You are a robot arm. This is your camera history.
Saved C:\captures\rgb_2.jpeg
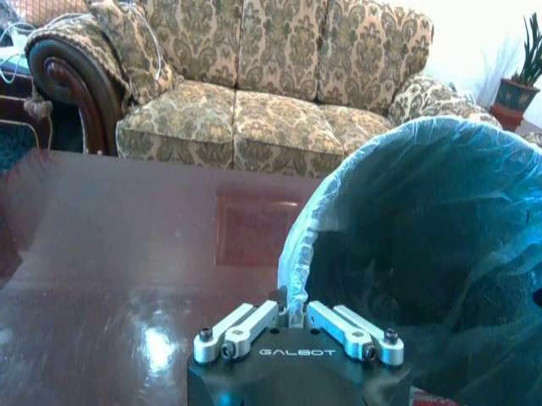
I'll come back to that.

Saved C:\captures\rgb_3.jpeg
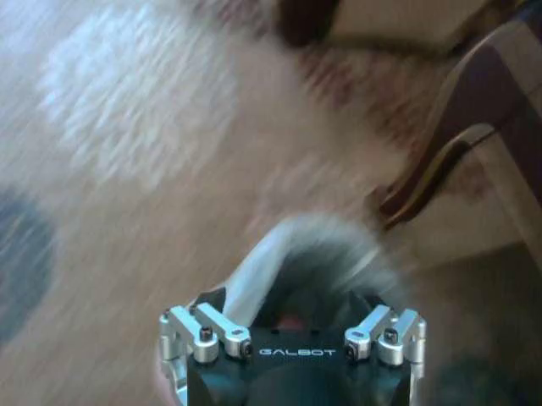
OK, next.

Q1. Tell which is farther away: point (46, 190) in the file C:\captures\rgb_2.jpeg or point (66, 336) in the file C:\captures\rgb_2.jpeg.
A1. I think point (46, 190) in the file C:\captures\rgb_2.jpeg.

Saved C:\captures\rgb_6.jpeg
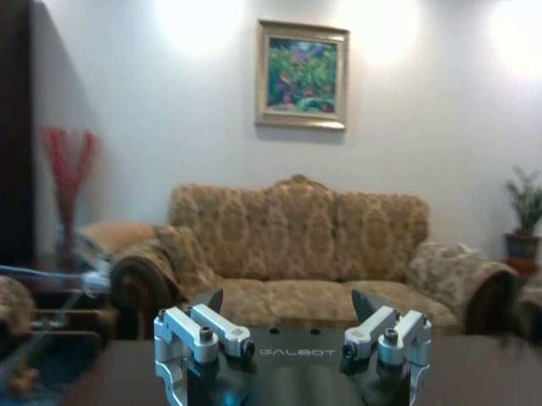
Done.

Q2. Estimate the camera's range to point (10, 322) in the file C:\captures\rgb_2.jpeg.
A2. About 45.2 cm.

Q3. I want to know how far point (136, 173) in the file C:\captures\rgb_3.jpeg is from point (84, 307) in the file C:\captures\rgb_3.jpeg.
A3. I get 24.8 cm.

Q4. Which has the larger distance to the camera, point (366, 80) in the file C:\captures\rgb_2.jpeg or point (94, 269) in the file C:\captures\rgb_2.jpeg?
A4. point (366, 80) in the file C:\captures\rgb_2.jpeg

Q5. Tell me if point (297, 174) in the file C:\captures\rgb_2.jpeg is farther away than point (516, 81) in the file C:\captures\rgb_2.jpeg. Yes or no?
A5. No.

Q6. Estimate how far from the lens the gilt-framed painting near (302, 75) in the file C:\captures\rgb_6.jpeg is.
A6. 237.1 cm.

